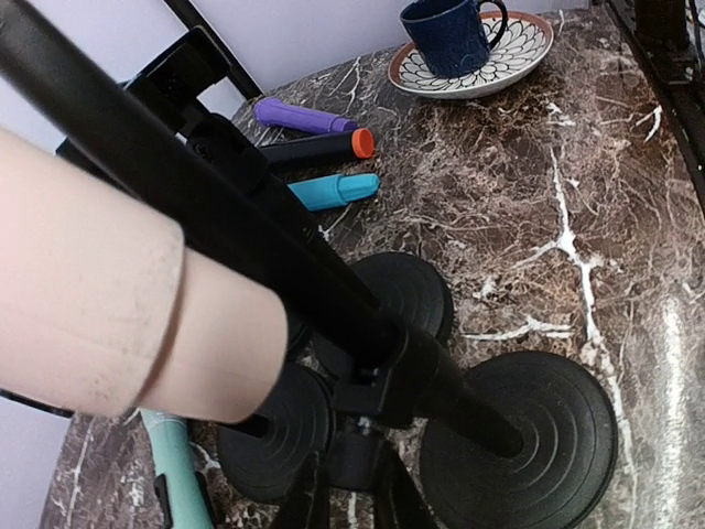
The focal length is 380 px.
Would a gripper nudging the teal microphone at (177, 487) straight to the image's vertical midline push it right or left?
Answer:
Right
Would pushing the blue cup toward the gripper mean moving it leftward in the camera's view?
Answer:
Yes
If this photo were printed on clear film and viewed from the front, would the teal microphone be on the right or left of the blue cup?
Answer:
Left
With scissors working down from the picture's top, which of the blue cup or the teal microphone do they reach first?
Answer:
The blue cup
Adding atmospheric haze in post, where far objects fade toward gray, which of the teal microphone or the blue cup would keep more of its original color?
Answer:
The teal microphone
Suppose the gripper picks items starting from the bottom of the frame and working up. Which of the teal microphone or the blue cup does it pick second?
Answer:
The blue cup
